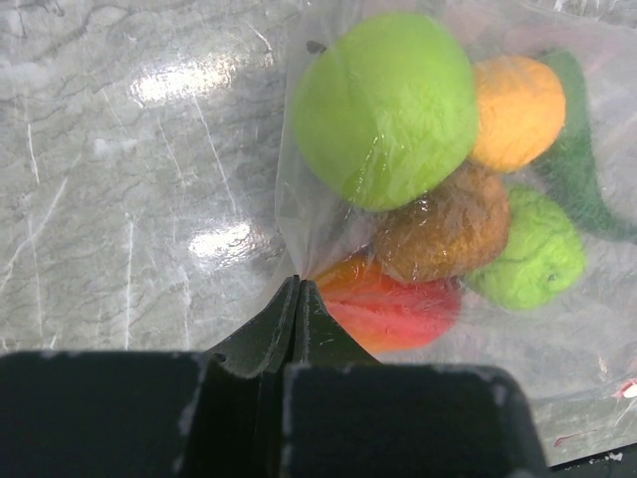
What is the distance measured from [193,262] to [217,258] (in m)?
0.01

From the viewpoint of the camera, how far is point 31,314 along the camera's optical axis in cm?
23.6

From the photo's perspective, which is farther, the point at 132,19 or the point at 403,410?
the point at 132,19

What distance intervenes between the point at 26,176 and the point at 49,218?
25 millimetres

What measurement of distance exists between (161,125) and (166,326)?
0.13 meters

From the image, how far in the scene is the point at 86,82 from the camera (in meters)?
0.20

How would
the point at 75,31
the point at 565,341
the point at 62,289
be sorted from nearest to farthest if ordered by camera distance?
the point at 75,31, the point at 62,289, the point at 565,341

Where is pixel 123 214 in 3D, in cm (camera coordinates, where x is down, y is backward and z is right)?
(-1.5, -22.3, -11.1)

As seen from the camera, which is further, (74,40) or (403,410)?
(74,40)

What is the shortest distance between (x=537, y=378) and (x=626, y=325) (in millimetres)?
79

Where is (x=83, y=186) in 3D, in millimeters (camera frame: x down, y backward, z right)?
(-30, -215, -130)

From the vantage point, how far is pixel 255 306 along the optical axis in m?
0.26

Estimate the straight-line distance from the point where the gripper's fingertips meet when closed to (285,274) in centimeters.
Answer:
10.2

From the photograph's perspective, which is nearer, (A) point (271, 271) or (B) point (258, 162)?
(B) point (258, 162)

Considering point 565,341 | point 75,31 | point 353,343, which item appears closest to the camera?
point 353,343

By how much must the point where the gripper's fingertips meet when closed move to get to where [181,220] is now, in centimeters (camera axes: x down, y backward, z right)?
(-3.0, -8.0, -7.4)

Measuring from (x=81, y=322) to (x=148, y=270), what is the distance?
0.186 ft

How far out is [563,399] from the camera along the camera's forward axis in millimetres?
328

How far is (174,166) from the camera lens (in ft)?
0.71

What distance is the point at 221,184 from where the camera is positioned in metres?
0.23

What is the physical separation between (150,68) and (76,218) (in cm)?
9.4

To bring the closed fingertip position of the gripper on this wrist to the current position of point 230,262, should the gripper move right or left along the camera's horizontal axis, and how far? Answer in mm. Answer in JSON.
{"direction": "left", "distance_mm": 48}

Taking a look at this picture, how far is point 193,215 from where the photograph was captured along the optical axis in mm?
229

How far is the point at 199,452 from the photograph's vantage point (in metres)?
0.04

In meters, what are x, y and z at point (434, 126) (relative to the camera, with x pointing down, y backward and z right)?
(-0.045, -0.151, 0.046)

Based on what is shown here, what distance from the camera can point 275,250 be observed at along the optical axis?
0.24 m

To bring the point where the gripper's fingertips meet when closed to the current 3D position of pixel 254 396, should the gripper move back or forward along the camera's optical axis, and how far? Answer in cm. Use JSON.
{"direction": "back", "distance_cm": 10.3}
